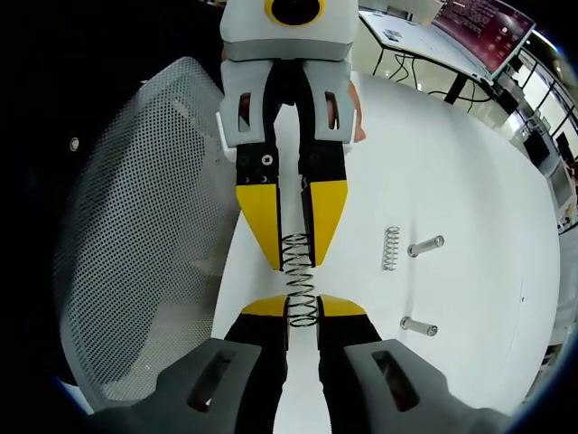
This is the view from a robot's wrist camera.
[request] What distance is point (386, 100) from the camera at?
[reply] 12.3 inches
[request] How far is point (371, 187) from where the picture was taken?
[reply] 9.4 inches
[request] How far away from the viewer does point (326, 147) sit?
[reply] 3.9 inches
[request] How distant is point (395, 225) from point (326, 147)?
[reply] 6.7 inches
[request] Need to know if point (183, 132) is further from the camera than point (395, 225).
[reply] no
